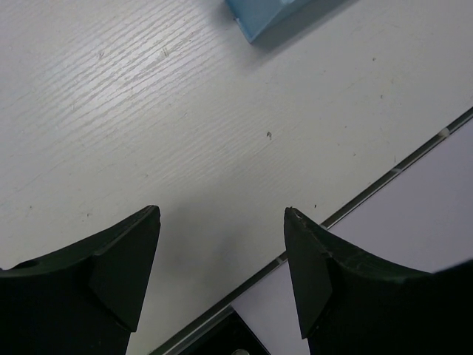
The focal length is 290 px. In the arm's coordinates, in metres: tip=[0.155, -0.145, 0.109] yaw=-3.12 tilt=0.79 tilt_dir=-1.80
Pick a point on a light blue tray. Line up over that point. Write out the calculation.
Light blue tray: pixel (255, 15)
Where the gripper would land: (196, 185)
Offset right in the image ≈ 0.040 m
Offset up in the image ≈ 0.126 m
Image right, in the arm's axes = (cos(yaw), sin(yaw)) = (cos(-3.12), sin(-3.12)) = (-1.000, -0.022)
Image up, in the arm's axes = (-sin(yaw), cos(yaw)) = (0.022, -1.000)
Move = offset right · image right + offset up · image up = 0.040 · (-1.000, -0.022) + 0.126 · (0.022, -1.000) = (-0.037, -0.127) m
Target = tip + move = (0.155, -0.145) + (-0.037, -0.127) = (0.118, -0.272) m
Length of the move = √((-0.037)² + (-0.127)²) = 0.132 m
Already lined up (within 0.02 m)? 0.132 ≥ 0.02, so no
